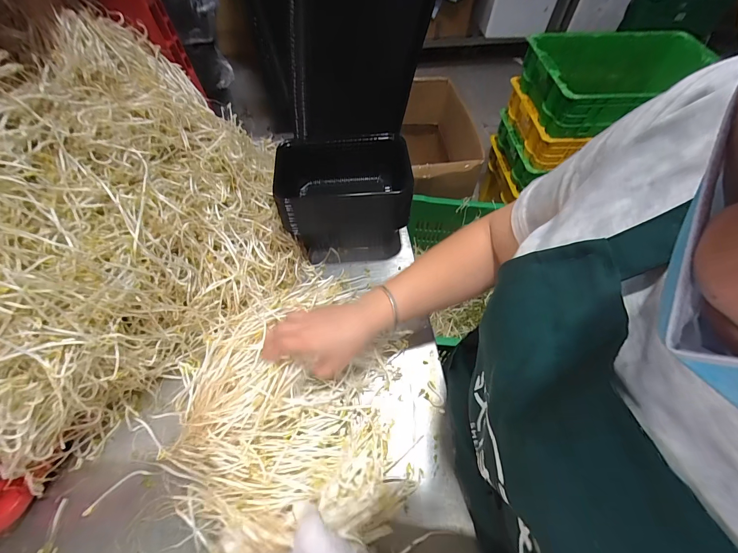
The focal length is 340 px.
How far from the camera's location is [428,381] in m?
0.43

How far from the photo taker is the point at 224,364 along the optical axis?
15.91 inches

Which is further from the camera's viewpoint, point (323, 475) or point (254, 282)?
point (254, 282)

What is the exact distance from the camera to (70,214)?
0.35 m

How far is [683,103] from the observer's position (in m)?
0.20

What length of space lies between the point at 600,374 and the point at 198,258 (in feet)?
1.46

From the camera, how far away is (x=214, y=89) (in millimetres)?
762

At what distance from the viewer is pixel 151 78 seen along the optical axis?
1.482ft

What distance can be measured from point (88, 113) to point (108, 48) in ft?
0.38

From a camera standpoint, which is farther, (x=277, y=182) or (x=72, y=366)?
(x=277, y=182)

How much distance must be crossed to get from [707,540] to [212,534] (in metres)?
0.38

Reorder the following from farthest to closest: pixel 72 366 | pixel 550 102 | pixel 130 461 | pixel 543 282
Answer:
pixel 550 102, pixel 130 461, pixel 72 366, pixel 543 282

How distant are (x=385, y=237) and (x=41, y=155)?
0.41m

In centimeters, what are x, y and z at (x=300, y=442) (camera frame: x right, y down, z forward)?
(-7.6, 18.4, 37.6)

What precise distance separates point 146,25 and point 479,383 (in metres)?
0.60

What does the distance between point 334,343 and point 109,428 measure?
28.4cm

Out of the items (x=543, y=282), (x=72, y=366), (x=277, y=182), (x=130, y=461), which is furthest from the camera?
(x=277, y=182)

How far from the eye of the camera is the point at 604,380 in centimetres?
17.0

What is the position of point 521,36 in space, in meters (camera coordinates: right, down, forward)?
(1.000, -1.570, 2.232)

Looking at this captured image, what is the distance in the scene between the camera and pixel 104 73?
1.357 feet

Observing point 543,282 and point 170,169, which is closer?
point 543,282

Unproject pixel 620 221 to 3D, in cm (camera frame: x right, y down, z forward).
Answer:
(15.7, -3.5, 21.3)

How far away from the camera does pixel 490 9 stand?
1.93 meters
